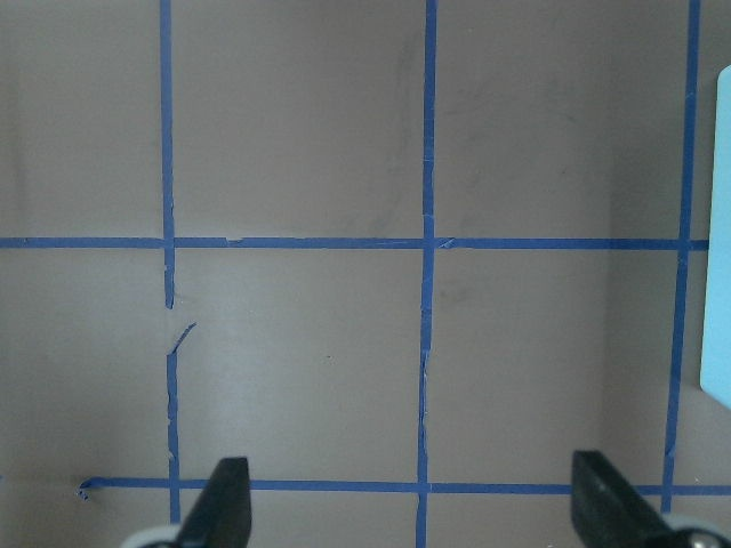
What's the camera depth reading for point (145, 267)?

20.1 inches

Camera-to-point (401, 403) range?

20.4 inches

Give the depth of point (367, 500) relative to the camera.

20.8 inches

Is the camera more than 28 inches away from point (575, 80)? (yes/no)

no

